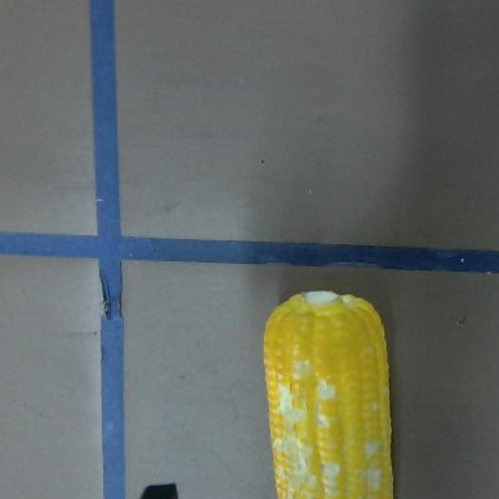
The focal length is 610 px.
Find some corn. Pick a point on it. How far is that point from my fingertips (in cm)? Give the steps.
Where the fingertips would meet: at (358, 496), depth ≈ 16.0 cm
Corn: at (327, 371), depth ≈ 22.3 cm
Ahead = object depth − fingertip depth = 22.3 − 16.0 = 6.3 cm
Right of the fingertips ≈ -0.7 cm
Down from the fingertips ≈ -2.4 cm
Straight-line distance = √(ahead² + right² + down²) = √(6.3² + (-0.7)² + (-2.4)²) = 6.8 cm
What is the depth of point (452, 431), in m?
0.28
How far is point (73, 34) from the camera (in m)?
0.24
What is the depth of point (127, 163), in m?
0.25
